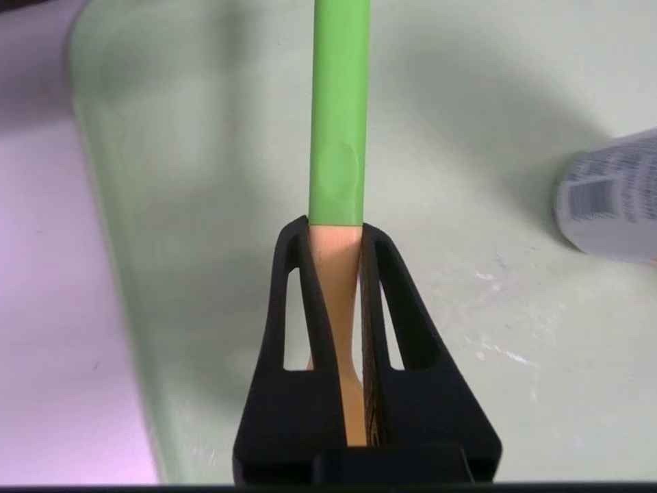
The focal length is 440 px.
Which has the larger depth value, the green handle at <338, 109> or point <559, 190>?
Comparing point <559, 190> and the green handle at <338, 109>, the more distant object is point <559, 190>.
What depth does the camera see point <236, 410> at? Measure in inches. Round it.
Relative to the camera, point <236, 410> sits at a depth of 7 inches.
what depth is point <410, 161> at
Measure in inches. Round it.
In this image, the depth of point <410, 161> is roughly 8 inches.
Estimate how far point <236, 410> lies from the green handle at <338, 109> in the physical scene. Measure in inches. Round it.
The real-world distance between the green handle at <338, 109> and point <236, 410> is approximately 5 inches.
